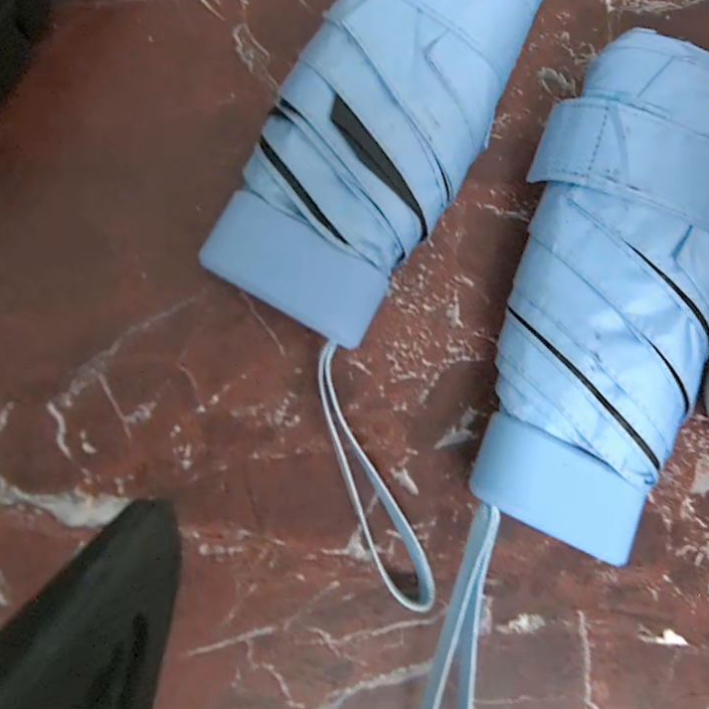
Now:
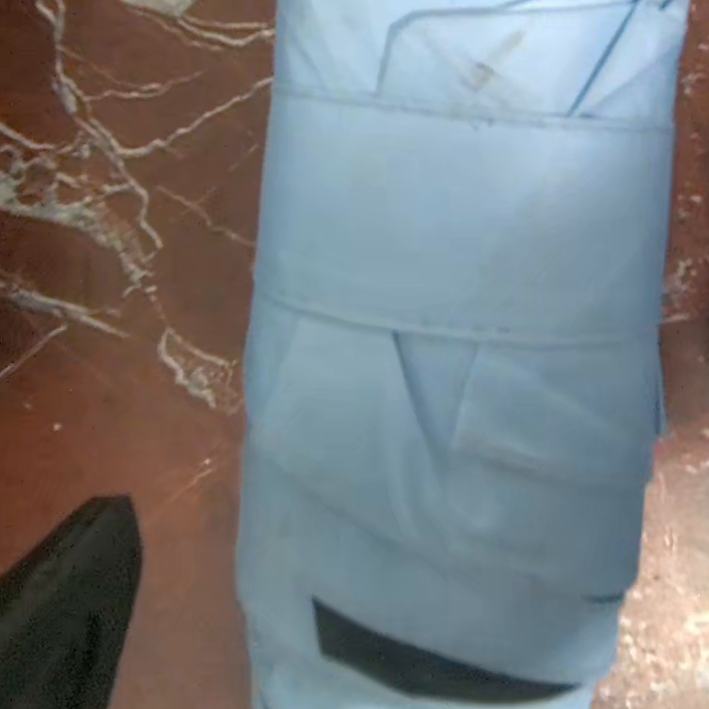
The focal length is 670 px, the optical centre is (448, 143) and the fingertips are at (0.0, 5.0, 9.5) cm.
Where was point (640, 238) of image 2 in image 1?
[512, 39]
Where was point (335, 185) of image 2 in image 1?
out of view
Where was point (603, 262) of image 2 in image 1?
[499, 33]
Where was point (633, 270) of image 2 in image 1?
[507, 48]
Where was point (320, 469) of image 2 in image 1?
[369, 43]
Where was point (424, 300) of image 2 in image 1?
[435, 2]
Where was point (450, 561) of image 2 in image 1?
[407, 108]
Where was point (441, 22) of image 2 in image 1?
out of view
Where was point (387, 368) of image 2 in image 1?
[411, 19]
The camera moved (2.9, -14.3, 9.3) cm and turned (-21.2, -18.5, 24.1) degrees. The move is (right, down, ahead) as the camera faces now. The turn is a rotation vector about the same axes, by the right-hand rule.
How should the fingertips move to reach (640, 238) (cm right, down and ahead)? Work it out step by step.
Same point in image 1: (512, 39)
Lens distortion: small
Corrected for the turn = (512, 39) rotated by (21.2, 18.5, -24.1) degrees = (647, -335)
Shift in y = -335 - 238 = -573 px
Pixels from centre = -335 - 143 = -478 px
Depth = (focal length * move down - pixels from centre * move ahead) / shift = (670 * (-14.3) - (-478) * 9.3) / (-573) = (-9581 - (-4445.4)) / (-573) = -5135.6 / (-573) = 9.0 cm
Right of the camera = (x - centre x) * depth / focal length = (640 - 448) * 9.0 / 670 = 2.6 cm
Down from the camera = (y - centre y) * depth / focal length = (238 - 143) * 9.0 / 670 = 1.3 cm
Offset = (right, down, depth) - fingertips = (2.6, 1.3, 9.0) - (0.0, 5.0, 9.5) = (2.6, -3.7, -0.5) cm
Would the fingertips close on that exact spot? no
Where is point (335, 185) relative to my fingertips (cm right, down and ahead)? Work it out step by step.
Same point in image 1: out of view, so can't triangulate
Depth ≈ 9.1 cm
Right of the camera = (x - centre x) * depth / focal length = (335 - 448) * 9.1 / 670 = -1.5 cm
Down from the camera = (y - centre y) * depth / focal length = (185 - 143) * 9.1 / 670 = 0.6 cm
Offset = (right, down, depth) - fingertips = (-1.5, 0.6, 9.1) - (0.0, 5.0, 9.5) = (-1.5, -4.4, -0.4) cm
Would the fingertips close on that exact spot? no
